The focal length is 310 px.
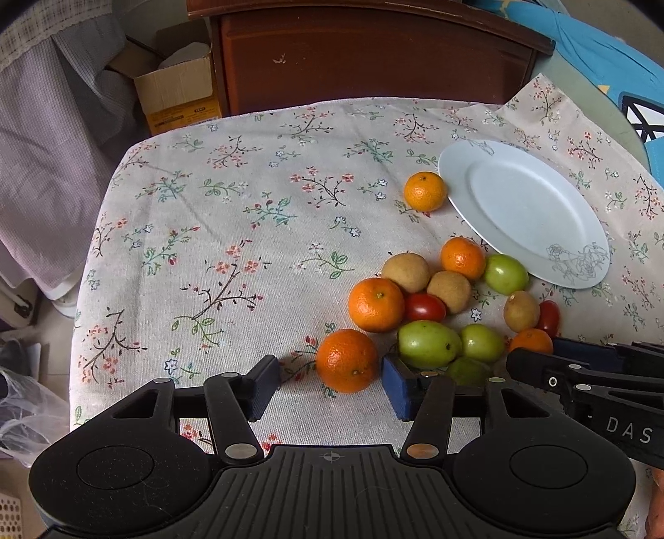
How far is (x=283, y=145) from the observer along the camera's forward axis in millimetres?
284

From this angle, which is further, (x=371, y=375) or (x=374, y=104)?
(x=374, y=104)

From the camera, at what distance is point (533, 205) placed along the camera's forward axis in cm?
25.8

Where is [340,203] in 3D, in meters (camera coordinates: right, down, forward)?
(0.006, -0.066, 0.241)

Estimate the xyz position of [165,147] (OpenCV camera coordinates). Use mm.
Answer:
(-182, -151, 277)

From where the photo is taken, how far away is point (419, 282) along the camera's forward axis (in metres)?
0.182

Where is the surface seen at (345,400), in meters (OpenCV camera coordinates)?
(0.007, 0.061, 0.158)

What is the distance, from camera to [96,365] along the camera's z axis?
14.8 centimetres

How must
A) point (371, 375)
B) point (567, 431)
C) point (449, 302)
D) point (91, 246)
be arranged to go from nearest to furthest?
point (567, 431) < point (371, 375) < point (449, 302) < point (91, 246)

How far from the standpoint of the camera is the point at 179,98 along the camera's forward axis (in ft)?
1.212

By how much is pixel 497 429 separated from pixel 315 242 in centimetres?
17.7

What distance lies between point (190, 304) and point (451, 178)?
235 mm

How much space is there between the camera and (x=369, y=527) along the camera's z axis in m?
0.040

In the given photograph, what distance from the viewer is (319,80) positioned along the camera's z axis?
310 millimetres

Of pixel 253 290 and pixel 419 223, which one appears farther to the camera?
pixel 419 223

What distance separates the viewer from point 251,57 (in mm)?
266

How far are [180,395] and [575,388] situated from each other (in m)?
0.149

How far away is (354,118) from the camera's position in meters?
0.312

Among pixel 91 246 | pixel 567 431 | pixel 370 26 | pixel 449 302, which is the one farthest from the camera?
pixel 370 26

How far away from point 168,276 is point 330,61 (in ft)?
0.965

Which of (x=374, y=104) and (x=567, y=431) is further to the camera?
(x=374, y=104)

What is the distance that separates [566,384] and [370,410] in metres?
0.102

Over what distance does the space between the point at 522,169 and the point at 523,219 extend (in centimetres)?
9.6
